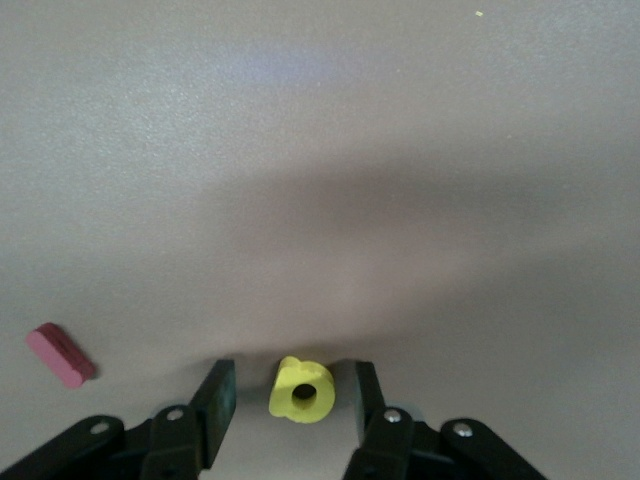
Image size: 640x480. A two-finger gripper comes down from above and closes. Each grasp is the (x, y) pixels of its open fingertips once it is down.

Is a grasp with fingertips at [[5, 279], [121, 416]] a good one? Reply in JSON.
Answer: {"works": true}

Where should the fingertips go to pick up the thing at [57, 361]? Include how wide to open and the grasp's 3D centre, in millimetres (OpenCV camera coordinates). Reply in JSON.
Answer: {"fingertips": [[35, 373], [92, 331]], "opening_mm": 32, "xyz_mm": [-106, 46, 157]}

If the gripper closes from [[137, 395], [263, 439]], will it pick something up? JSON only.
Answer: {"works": false, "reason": "misses"}

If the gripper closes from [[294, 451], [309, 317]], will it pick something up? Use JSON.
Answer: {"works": true}

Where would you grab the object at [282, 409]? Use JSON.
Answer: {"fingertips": [[247, 376], [358, 400]]}

